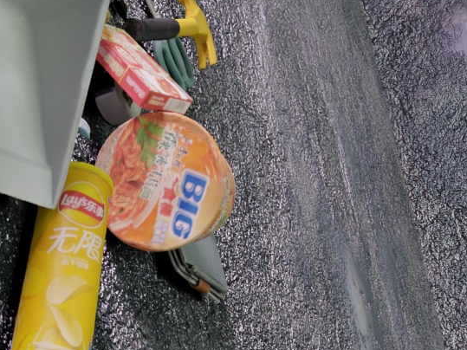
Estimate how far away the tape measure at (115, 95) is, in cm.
96.0
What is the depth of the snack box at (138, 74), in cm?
91.9
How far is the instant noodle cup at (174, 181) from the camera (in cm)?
89.5
